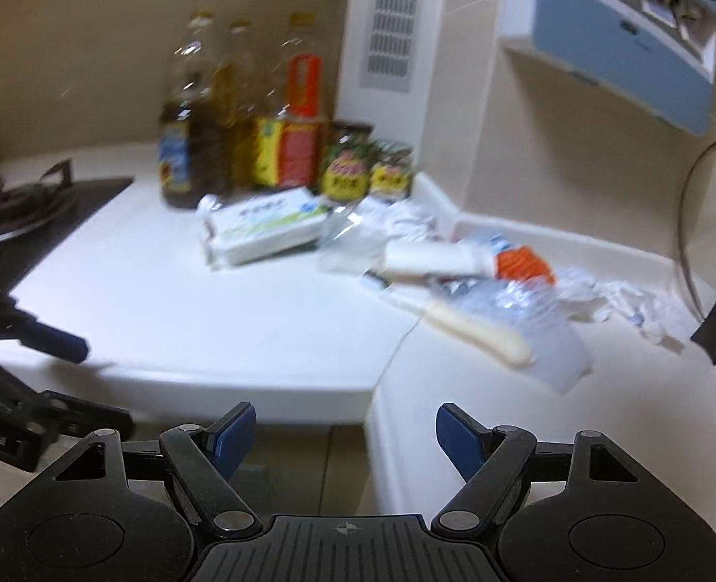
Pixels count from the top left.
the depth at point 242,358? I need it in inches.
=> 10.5
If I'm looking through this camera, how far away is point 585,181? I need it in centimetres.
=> 42.2
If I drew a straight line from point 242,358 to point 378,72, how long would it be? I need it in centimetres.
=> 49.3
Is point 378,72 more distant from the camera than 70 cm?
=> no
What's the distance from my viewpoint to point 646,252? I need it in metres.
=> 0.490
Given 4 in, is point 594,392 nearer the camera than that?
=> no
